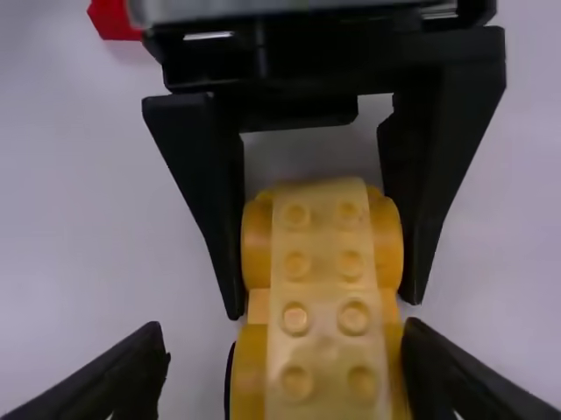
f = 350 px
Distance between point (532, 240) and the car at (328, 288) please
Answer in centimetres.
10.3 centimetres
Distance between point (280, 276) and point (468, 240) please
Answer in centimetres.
9.1 centimetres
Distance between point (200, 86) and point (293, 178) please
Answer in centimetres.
7.9 centimetres
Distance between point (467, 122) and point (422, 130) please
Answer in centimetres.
1.2 centimetres
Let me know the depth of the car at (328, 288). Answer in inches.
3.9 inches
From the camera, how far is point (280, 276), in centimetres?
10.3 centimetres
